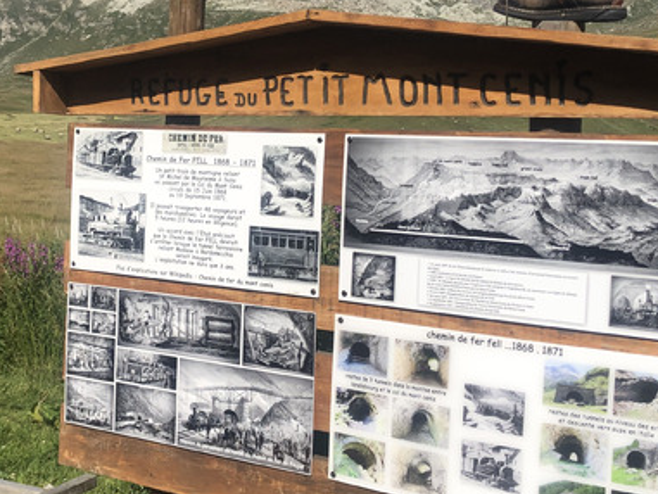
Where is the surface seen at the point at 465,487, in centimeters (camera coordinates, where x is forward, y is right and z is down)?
(383, 56, 101)

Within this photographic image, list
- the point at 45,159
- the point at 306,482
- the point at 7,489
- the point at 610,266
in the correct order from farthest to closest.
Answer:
the point at 45,159 > the point at 7,489 > the point at 306,482 > the point at 610,266

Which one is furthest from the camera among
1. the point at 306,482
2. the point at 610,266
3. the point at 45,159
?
the point at 45,159

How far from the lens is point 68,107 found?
493 cm

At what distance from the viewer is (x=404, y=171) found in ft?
12.8

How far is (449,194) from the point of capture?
378cm

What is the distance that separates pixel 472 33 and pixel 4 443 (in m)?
6.04

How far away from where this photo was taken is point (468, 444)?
381 cm

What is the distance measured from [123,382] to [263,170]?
1.44 metres

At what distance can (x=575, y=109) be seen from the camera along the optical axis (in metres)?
3.69

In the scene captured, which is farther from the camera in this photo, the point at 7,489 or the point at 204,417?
the point at 7,489

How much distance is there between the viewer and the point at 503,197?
3688 mm

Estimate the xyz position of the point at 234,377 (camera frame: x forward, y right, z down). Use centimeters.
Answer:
(437, -48, 65)

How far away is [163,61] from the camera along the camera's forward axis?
4589 millimetres

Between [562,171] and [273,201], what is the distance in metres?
1.33

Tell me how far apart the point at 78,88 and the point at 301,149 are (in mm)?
1587

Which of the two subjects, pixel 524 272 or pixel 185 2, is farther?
pixel 185 2

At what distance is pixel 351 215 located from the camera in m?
4.02

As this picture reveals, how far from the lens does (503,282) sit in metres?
3.70

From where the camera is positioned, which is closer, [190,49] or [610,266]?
[610,266]

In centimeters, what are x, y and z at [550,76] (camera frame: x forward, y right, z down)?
(374, 90, -70)

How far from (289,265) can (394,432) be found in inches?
35.6

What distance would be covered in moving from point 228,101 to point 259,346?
1.25m
